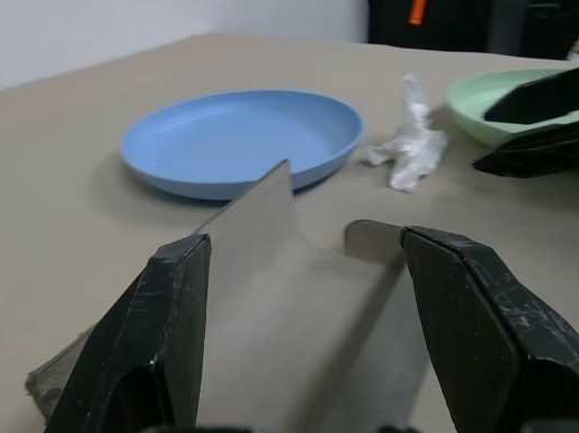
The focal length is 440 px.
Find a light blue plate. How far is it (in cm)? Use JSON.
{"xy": [203, 131], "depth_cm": 39.2}
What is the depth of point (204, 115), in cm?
41.6
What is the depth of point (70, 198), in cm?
31.1
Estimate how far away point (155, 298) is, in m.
0.070
